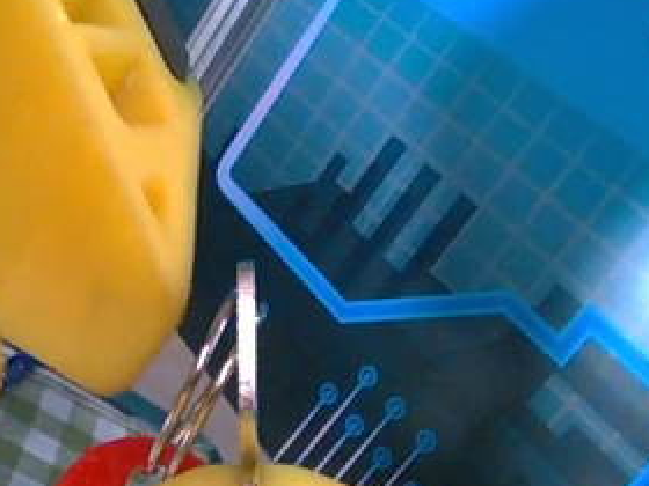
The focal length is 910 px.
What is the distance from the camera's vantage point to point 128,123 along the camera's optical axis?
10.6 centimetres

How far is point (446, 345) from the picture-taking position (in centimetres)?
75.0

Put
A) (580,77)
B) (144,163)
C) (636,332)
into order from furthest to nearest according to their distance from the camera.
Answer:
1. (580,77)
2. (636,332)
3. (144,163)

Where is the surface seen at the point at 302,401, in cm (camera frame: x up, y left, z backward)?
(-14.0, 2.1, -82.1)

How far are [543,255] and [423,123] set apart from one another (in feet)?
0.515

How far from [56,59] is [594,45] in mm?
669

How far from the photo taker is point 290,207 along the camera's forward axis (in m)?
0.857

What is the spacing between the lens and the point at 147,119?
10.6 centimetres

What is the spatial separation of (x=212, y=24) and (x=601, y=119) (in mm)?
393

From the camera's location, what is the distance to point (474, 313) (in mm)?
741

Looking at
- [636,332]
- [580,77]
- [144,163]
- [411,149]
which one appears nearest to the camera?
[144,163]

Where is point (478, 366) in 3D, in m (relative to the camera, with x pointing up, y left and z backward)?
(-0.096, -0.119, -0.733)

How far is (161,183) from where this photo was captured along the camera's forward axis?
0.322ft

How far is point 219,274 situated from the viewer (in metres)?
0.897

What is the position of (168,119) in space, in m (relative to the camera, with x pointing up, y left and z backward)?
(0.015, 0.019, -0.106)

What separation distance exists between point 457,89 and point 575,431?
0.944 feet

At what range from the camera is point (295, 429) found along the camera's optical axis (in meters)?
0.822

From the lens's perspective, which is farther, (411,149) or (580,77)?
(411,149)

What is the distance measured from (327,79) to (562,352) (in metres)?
0.328

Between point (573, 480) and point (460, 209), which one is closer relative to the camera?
point (573, 480)

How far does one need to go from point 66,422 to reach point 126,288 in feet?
2.053

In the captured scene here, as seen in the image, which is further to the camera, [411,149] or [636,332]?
[411,149]

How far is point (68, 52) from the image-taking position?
95 mm
